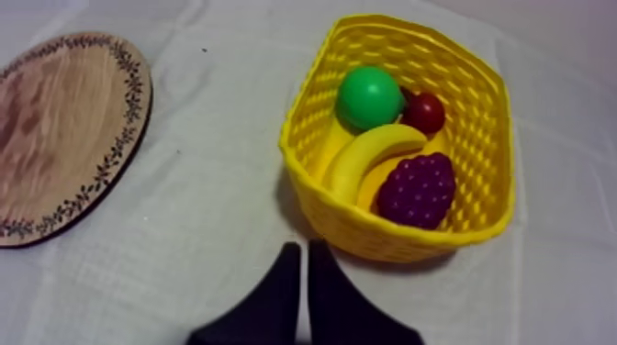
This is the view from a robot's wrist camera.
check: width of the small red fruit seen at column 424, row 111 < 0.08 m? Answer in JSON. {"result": true}
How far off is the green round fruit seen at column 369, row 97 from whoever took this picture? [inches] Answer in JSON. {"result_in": 13.3}
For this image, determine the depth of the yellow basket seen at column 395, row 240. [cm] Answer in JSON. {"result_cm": 22.5}
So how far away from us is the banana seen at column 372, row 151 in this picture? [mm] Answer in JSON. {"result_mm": 324}
